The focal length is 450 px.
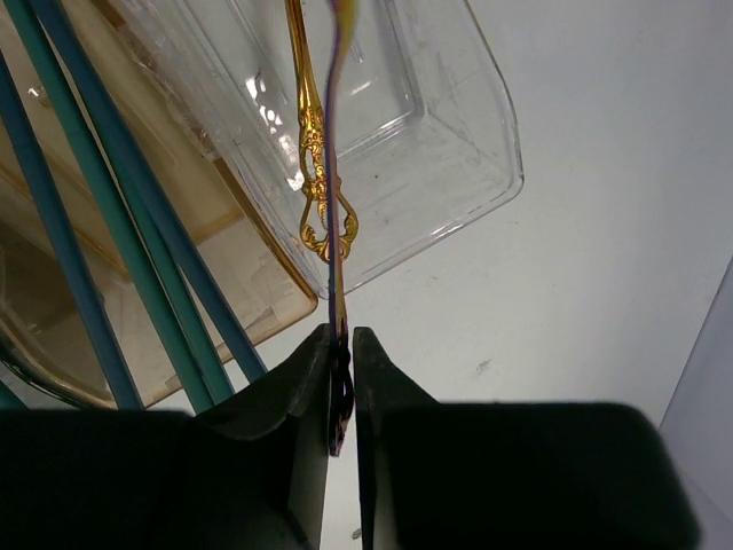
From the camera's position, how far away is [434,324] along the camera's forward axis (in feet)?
0.98

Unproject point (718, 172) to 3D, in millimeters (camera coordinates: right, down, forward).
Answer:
(249, -76, 309)

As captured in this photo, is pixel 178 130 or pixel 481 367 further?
pixel 481 367

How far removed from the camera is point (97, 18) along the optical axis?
0.429 ft

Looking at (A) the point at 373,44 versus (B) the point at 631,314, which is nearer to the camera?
(A) the point at 373,44

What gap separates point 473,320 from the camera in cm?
31.5

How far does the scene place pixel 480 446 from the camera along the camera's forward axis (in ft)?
0.10

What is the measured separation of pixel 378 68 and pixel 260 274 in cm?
9.2

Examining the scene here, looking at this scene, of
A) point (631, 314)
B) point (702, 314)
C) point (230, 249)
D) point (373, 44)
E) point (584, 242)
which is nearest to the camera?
point (373, 44)

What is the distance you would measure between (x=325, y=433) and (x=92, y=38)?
13.4 centimetres

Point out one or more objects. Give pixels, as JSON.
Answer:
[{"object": "thin dark purplish utensil", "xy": [331, 149]}]

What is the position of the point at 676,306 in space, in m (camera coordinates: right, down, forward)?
(0.308, 0.024, 0.433)

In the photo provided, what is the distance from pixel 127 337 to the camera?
0.17 m

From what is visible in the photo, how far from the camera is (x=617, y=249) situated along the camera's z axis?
1.066 ft

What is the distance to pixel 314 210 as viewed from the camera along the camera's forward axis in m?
0.16

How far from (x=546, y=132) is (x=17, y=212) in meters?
0.23

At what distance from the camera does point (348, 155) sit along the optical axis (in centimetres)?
19.3
